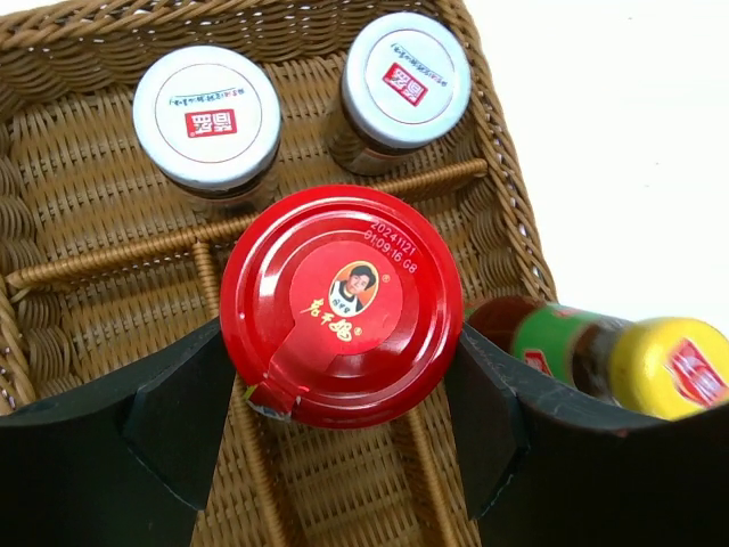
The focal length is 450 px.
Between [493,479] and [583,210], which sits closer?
[493,479]

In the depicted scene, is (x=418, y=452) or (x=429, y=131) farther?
(x=418, y=452)

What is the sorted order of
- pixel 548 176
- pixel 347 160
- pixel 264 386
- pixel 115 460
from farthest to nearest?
1. pixel 548 176
2. pixel 347 160
3. pixel 264 386
4. pixel 115 460

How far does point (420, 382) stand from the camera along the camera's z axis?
0.399 ft

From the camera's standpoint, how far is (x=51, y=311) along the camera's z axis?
0.799ft

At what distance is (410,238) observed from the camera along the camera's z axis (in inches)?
5.05

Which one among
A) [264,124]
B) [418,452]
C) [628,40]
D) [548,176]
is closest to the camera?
[264,124]

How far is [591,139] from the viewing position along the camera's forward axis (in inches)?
13.79

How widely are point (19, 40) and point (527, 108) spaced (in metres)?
0.32

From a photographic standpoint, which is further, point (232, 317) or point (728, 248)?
point (728, 248)

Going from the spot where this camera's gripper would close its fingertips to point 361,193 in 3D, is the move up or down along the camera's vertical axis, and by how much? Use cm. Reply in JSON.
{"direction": "up", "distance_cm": 4.1}

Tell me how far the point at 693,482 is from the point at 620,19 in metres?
0.44

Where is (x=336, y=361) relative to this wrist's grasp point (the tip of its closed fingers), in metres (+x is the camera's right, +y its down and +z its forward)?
(0.000, 0.005, -0.033)

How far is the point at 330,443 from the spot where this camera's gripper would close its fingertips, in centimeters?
16.4

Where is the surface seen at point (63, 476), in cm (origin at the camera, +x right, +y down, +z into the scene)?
(-4.1, 2.8, 6.2)

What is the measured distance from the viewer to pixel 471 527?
0.30 m

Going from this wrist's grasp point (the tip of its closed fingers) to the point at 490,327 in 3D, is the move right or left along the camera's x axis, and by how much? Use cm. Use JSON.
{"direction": "right", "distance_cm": 6.5}

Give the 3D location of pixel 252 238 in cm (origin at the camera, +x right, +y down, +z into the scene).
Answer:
(-2.8, -1.1, 12.2)

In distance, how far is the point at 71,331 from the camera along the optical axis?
0.26 m

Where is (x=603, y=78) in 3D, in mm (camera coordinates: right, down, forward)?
(199, -161, 356)

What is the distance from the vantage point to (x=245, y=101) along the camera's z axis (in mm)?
192

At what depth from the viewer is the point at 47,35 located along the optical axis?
21.9cm

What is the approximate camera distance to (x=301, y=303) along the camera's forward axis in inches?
4.63

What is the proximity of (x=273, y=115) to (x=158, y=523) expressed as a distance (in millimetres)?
159

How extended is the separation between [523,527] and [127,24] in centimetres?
27.4

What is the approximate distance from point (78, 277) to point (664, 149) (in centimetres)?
43.3

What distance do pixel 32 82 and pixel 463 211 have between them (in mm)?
267
